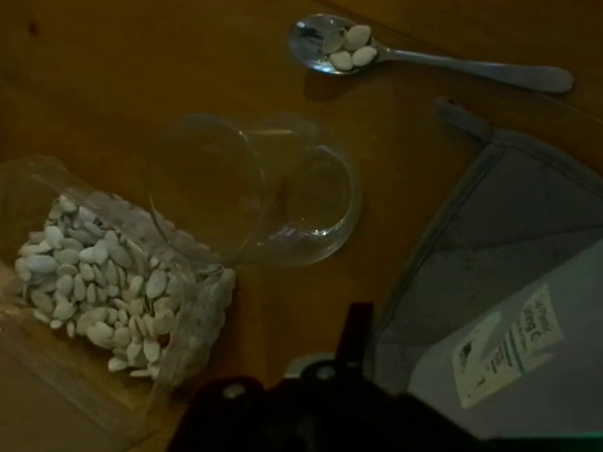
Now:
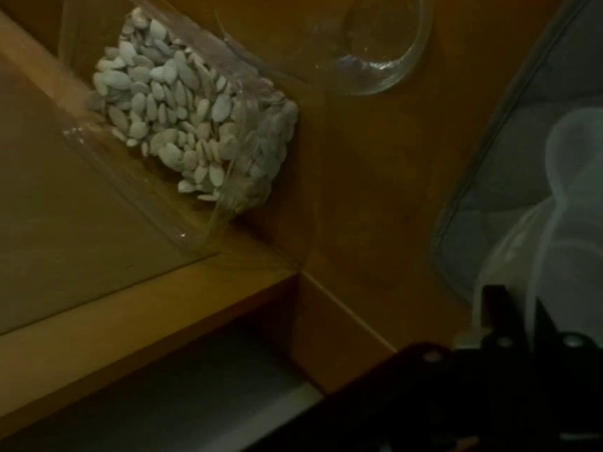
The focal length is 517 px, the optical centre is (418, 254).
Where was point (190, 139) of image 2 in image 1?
[122, 316]
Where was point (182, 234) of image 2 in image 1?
[113, 419]
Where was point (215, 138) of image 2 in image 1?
[150, 313]
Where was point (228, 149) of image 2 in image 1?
[164, 324]
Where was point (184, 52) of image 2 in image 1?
[116, 232]
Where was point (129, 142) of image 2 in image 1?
[54, 324]
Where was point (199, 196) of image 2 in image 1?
[131, 373]
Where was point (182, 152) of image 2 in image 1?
[112, 330]
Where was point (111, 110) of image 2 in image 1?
[34, 293]
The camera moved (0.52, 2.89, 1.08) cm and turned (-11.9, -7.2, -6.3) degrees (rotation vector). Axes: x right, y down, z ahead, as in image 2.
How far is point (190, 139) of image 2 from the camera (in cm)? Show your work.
Same point in image 1: (122, 316)
Lens distortion: small
With the camera's turn undone = (122, 316) rotated by (11.9, 7.2, 6.3) degrees = (203, 180)
Parallax in y = 180 - 139 = 41 px
Pixels from centre = 180 - 254 = -74 px
Depth = (focal length * move down - pixels from centre * move ahead) / parallax = (517 * 2.89 - (-74) * 1.08) / 41 = (1494.13 - (-79.92)) / 41 = 1574.05 / 41 = 38.4 cm
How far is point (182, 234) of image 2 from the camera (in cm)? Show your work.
Same point in image 1: (113, 419)
Lens distortion: small
With the camera's turn undone = (113, 419) rotated by (11.9, 7.2, 6.3) degrees = (195, 273)
Parallax in y = 273 - 234 = 39 px
Pixels from centre = 273 - 254 = 19 px
Depth = (focal length * move down - pixels from centre * move ahead) / parallax = (517 * 2.89 - 19 * 1.08) / 39 = (1494.13 - 20.52) / 39 = 1473.61 / 39 = 37.8 cm
